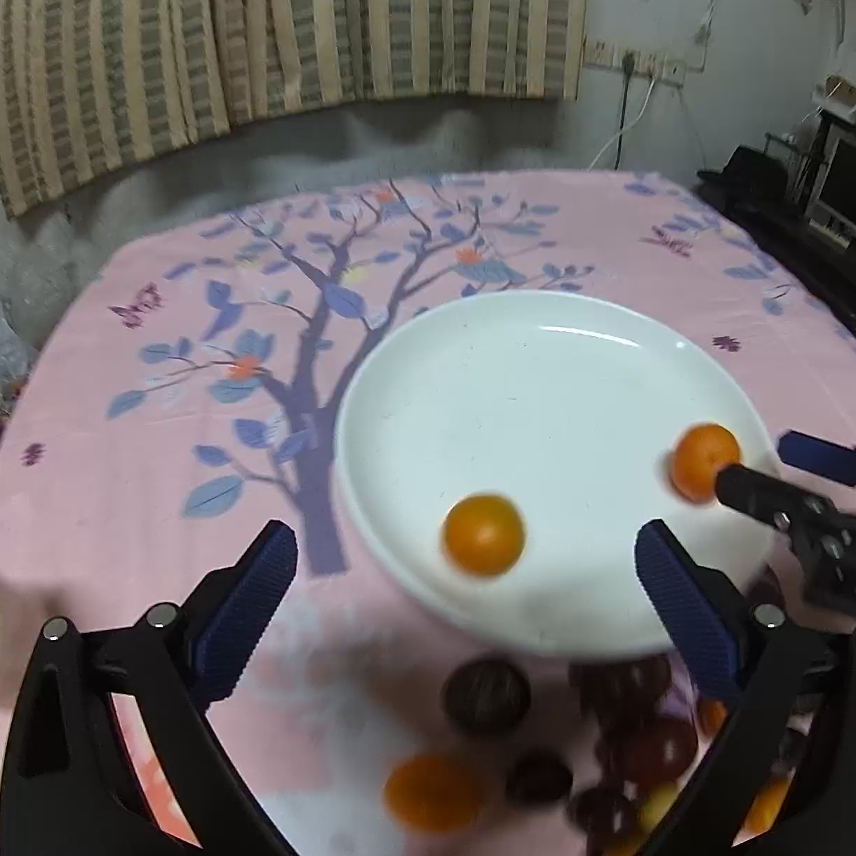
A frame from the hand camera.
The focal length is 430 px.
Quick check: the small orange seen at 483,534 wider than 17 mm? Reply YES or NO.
YES
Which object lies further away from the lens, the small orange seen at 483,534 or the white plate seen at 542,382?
The white plate
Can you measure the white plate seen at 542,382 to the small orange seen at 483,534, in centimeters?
13.6 cm
